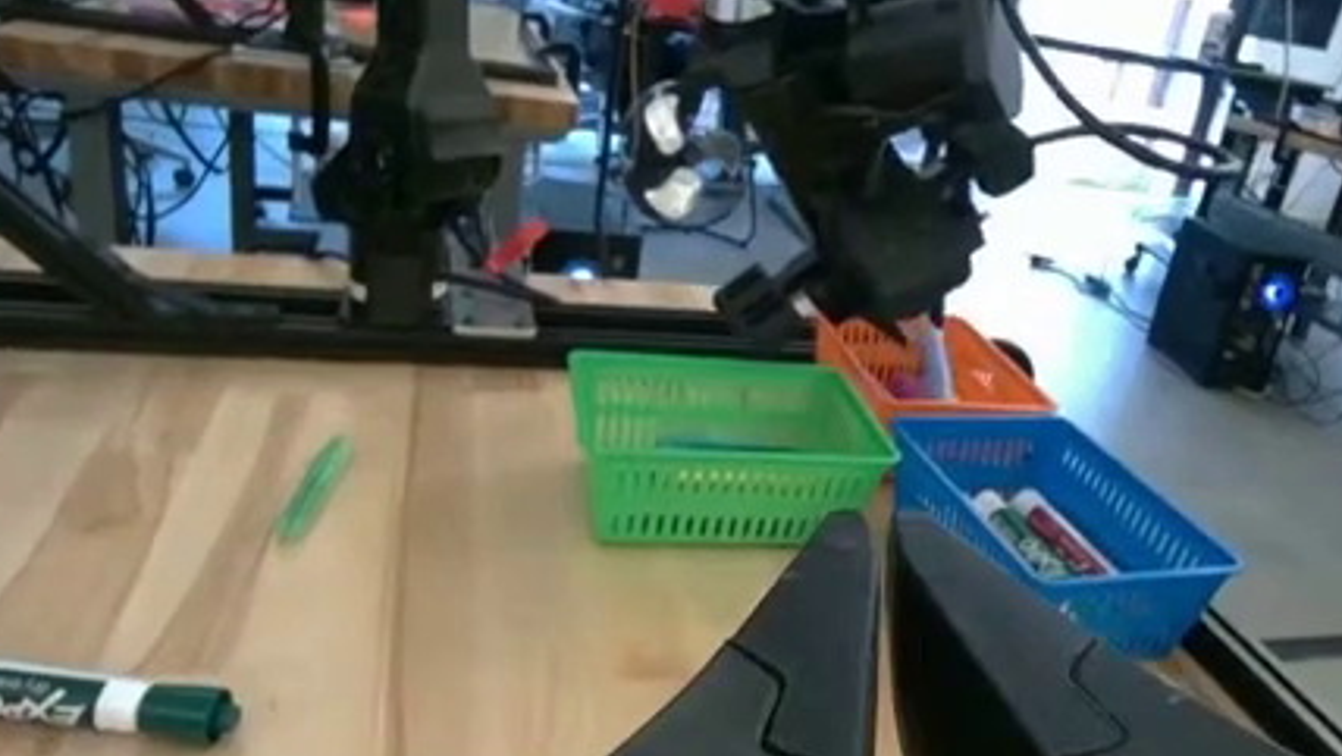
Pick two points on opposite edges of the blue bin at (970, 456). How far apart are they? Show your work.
True span ≈ 16.8 cm
Edge pixels: (912, 418), (1205, 606)
Span in the image = √((1205 − 912)² + (606 − 418)²) = 348 px
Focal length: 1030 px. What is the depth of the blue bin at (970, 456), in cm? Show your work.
Depth = focal length × true span ÷ span in the image = 1030 × 16.8 ÷ 348 = 49.7 cm
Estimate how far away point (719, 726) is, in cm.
6.3
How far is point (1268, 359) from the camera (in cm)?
334.7
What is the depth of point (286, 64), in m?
1.41
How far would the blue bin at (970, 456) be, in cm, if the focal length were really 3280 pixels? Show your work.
Depth = focal length × true span ÷ span in the image = 3280 × 16.8 ÷ 348 = 158.3 cm
